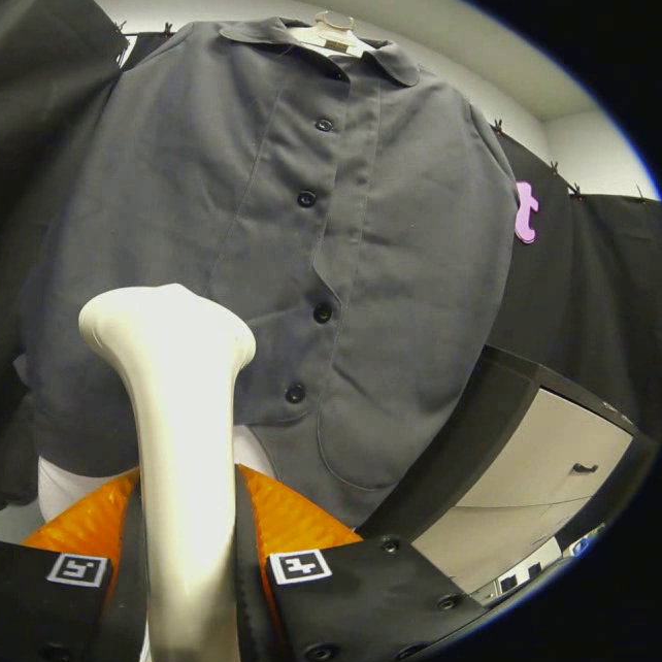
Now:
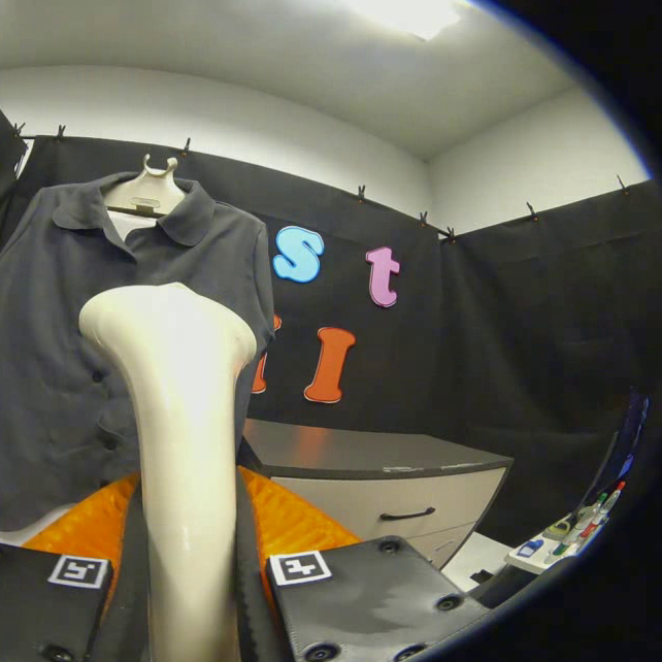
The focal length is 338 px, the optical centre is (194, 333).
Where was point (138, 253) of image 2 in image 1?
[348, 74]
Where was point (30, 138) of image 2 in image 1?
[132, 35]
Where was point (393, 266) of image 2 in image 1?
[532, 203]
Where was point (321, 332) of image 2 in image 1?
hidden
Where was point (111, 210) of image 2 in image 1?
[293, 40]
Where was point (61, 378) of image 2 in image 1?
[246, 205]
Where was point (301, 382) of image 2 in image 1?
hidden
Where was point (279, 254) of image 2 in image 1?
hidden
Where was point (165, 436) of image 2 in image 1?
moved
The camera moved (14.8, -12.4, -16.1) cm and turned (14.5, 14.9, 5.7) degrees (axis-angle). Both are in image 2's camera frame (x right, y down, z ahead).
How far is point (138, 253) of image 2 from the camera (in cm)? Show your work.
Match in image 1: (348, 74)
Lens distortion: too large to triangulate
Depth ≈ 49.6 cm
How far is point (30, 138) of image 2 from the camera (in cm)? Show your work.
Match in image 1: (132, 35)
Lens distortion: too large to triangulate
Depth ≈ 129.9 cm
